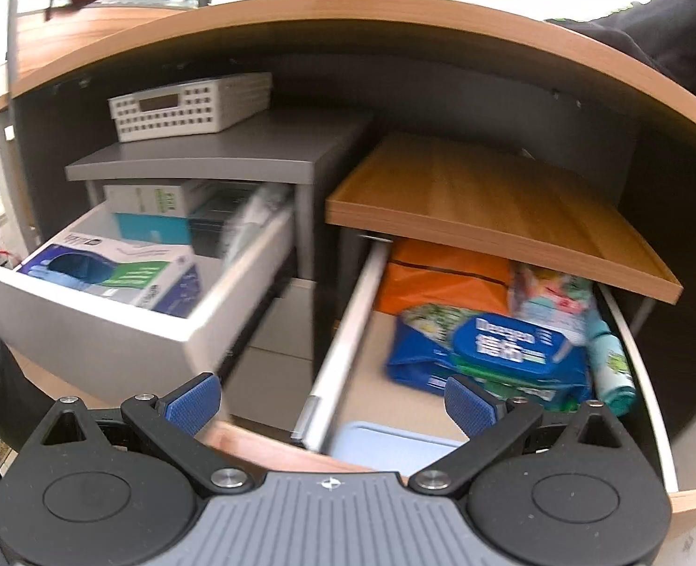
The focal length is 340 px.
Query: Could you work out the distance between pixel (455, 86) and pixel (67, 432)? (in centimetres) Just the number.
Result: 90.3
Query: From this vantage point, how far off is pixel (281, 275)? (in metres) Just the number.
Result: 0.417
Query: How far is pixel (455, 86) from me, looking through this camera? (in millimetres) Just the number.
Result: 719
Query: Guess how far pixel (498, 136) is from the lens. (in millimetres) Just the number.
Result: 768
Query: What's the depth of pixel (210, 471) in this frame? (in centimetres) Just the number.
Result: 5.5
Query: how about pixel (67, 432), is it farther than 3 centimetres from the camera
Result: yes
